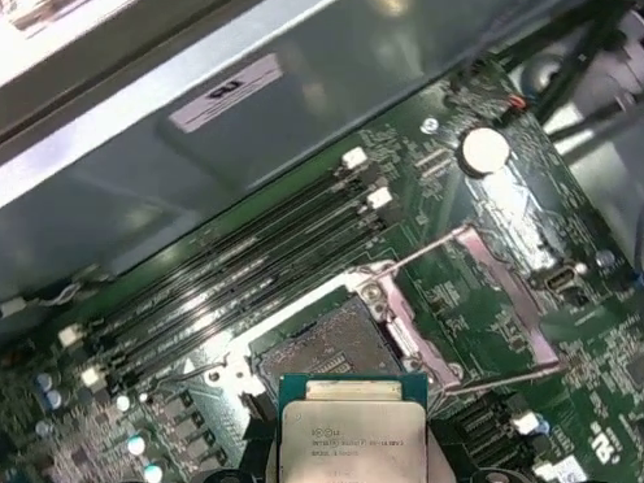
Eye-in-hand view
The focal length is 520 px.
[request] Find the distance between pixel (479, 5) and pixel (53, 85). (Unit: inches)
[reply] 6 inches
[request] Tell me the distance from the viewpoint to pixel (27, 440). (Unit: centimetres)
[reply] 24 centimetres
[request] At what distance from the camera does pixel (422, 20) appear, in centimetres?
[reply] 16 centimetres
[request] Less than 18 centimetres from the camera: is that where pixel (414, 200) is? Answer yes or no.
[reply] no
